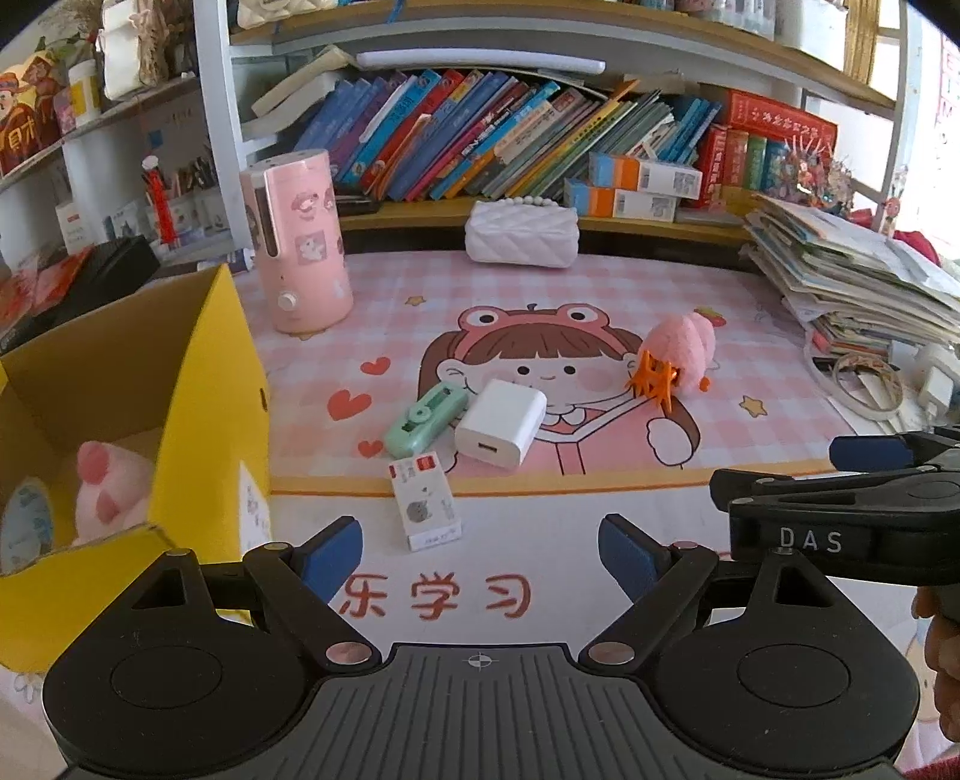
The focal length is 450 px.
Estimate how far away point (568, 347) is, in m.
0.376
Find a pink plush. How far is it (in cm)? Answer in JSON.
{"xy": [114, 475], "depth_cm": 17.3}
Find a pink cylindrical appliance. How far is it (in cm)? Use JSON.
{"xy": [288, 191], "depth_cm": 30.8}
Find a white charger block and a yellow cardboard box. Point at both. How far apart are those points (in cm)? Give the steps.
White charger block: pixel (498, 429), depth ≈ 26.8 cm
Yellow cardboard box: pixel (158, 372), depth ≈ 27.4 cm
Offset in the image plane ≈ 25.9 cm
Depth offset = 27.4 − 26.8 = 0.6 cm
Distance = √(offset in the image plane² + depth offset²) = √(25.9² + 0.6²) = 25.9 cm
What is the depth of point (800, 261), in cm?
35.4
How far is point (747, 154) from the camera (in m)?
0.527
